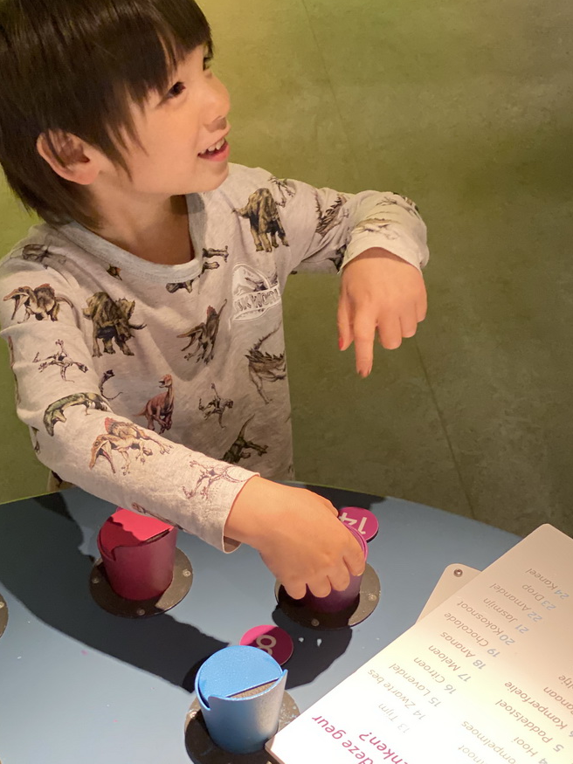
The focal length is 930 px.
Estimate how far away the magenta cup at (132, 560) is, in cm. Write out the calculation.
Endpoints: (134, 512), (134, 601)
True span ≈ 8.1 cm
Span in pixels = 601 - 512 = 89 px
Distance = focal length × true span / span in pixels = 930 × 8.1 / 89 = 84.6 cm
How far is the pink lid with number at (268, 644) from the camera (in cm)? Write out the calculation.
Endpoints: (244, 633), (291, 657)
True span ≈ 4.6 cm
Span in pixels = √((291 - 244)² + (657 - 633)²) = 53 px
Distance = focal length × true span / span in pixels = 930 × 4.6 / 53 = 80.7 cm
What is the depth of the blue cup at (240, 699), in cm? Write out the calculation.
Endpoints: (240, 645), (240, 754)
True span ≈ 8.4 cm
Span in pixels = 754 - 645 = 109 px
Distance = focal length × true span / span in pixels = 930 × 8.4 / 109 = 71.7 cm
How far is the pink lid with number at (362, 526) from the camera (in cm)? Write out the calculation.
Endpoints: (341, 508), (376, 536)
True span ≈ 4.4 cm
Span in pixels = √((376 - 341)² + (536 - 508)²) = 45 px
Distance = focal length × true span / span in pixels = 930 × 4.4 / 45 = 90.9 cm
